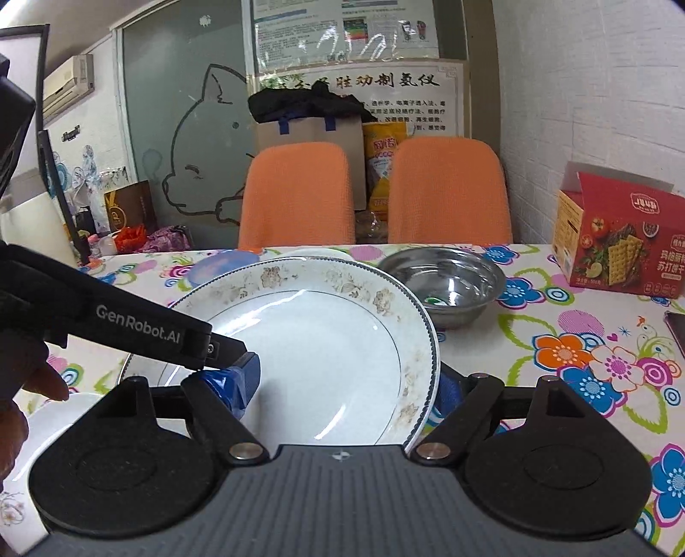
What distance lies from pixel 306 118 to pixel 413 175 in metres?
0.50

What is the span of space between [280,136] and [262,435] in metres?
1.19

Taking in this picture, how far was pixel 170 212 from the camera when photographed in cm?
159.3

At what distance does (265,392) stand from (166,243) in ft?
4.91

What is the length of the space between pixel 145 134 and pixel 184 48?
0.52 meters

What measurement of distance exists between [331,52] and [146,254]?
1096mm

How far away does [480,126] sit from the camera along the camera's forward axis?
1.16m

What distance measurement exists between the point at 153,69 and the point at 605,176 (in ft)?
6.25

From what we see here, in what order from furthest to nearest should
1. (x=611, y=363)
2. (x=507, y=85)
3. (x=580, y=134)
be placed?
(x=507, y=85), (x=580, y=134), (x=611, y=363)

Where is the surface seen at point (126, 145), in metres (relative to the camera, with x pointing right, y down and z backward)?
(-1.238, -0.777, -1.416)

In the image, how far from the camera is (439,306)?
0.931 feet

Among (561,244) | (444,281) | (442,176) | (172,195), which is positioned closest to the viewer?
(444,281)

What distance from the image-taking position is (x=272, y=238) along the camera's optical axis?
96.4 cm

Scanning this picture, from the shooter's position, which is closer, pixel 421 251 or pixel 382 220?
pixel 421 251

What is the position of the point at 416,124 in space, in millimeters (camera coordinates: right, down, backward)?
(310, -652, -1201)

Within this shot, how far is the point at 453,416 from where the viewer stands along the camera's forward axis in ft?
0.23

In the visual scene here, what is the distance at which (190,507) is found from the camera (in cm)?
3.8

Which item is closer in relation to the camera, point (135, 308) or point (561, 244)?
point (135, 308)

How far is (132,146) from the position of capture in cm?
142.4

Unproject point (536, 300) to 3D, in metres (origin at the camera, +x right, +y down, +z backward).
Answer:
(0.240, 0.025, -0.344)

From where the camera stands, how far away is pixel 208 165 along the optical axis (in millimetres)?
1446

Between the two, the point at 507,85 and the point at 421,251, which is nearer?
the point at 421,251

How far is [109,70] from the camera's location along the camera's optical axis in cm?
119.8
